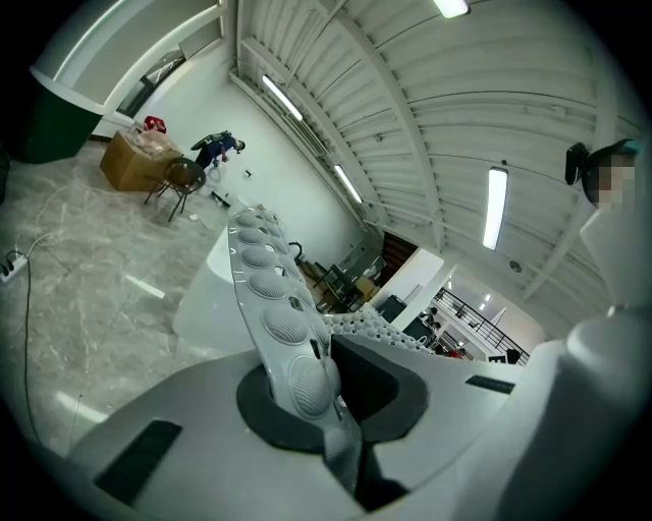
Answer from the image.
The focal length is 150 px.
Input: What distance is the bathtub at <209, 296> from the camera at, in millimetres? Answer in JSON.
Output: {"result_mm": 682}
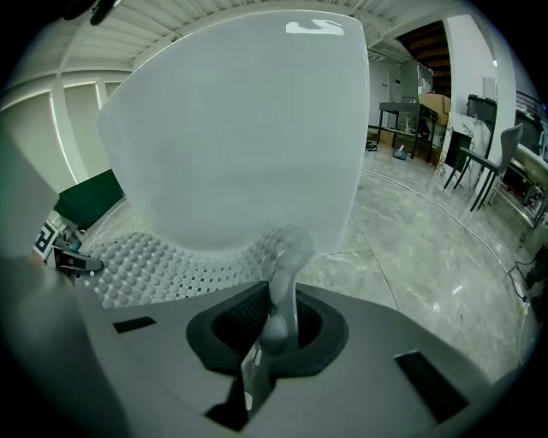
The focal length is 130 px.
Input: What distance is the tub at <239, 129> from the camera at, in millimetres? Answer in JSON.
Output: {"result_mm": 185}
